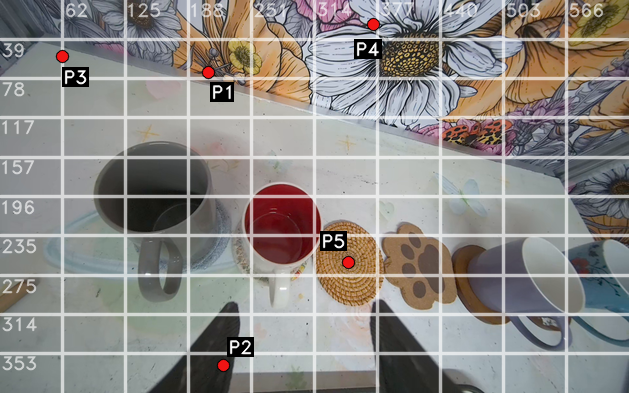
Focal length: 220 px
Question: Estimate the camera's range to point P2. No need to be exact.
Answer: approx. 0.08 m

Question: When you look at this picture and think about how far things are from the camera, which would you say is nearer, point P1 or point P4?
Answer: point P4

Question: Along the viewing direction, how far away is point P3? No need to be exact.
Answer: approx. 0.35 m

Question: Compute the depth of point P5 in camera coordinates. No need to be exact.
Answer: approx. 0.31 m

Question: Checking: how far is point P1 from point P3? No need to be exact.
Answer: approx. 0.21 m

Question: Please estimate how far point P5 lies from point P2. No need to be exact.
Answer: approx. 0.25 m

